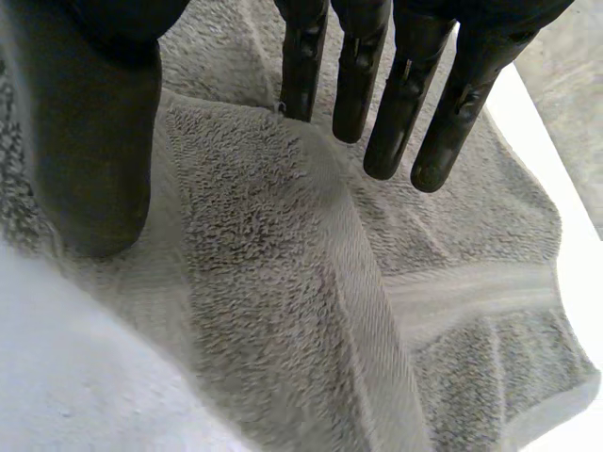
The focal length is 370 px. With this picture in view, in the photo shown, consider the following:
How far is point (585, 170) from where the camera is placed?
0.504 m

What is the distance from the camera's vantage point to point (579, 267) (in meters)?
0.398

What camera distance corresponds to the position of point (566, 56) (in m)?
0.519

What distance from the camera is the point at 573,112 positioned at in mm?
513

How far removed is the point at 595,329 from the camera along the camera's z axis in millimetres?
357

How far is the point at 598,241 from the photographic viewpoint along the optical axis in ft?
1.585

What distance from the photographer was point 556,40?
528 mm

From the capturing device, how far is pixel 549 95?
1.755 feet

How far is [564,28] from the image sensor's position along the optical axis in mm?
520
